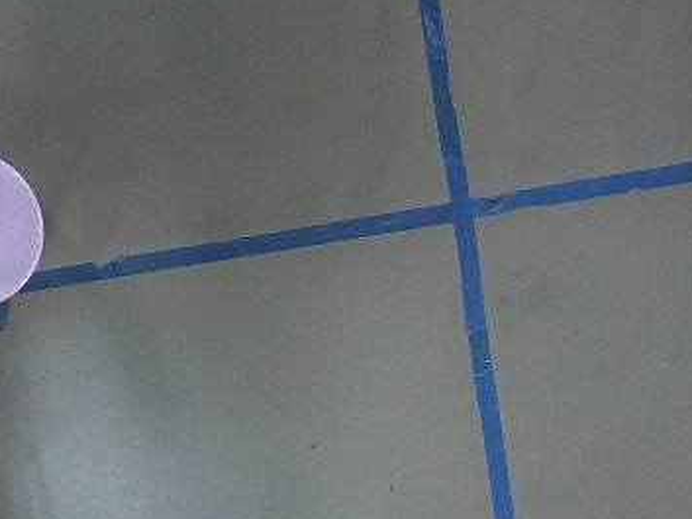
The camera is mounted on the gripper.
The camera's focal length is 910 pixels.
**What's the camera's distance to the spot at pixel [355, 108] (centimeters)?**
Estimated at 46.6 cm.

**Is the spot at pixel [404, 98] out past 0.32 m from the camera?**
yes

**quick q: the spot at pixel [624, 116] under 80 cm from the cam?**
yes

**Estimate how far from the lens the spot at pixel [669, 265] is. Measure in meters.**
Roughly 0.469 m.

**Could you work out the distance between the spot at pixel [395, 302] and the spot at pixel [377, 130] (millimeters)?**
Looks like 88 mm.

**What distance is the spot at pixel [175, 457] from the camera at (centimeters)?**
Its depth is about 47.5 cm.

